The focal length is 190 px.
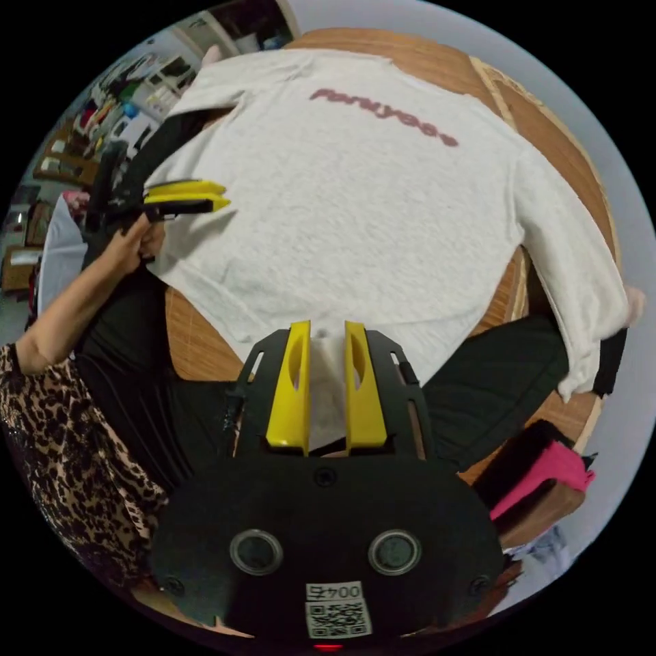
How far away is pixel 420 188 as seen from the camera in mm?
218

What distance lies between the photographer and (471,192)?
0.208 metres

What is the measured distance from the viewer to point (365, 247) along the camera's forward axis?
0.795 feet

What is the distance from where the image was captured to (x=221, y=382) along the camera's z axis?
0.312 m

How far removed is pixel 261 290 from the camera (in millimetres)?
265

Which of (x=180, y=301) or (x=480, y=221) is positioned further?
(x=180, y=301)

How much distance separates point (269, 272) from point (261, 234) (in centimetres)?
6.2

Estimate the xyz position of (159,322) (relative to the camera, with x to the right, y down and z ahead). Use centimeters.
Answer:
(-35.0, -2.4, 30.3)

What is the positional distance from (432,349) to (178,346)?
1.494 ft

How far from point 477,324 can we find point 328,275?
237 millimetres

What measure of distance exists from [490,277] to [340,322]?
24.5cm

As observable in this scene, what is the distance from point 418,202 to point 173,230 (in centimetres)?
43.0

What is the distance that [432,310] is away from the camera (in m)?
0.246

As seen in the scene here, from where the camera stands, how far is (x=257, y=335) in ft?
0.904

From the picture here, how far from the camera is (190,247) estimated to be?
26.5cm

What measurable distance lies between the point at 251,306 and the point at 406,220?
0.840ft

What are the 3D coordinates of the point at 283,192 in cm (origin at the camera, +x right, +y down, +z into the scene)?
(-6.9, -21.4, 23.9)

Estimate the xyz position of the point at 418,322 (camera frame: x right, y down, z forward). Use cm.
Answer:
(12.3, -1.7, 25.0)

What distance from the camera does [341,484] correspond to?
0.044 meters
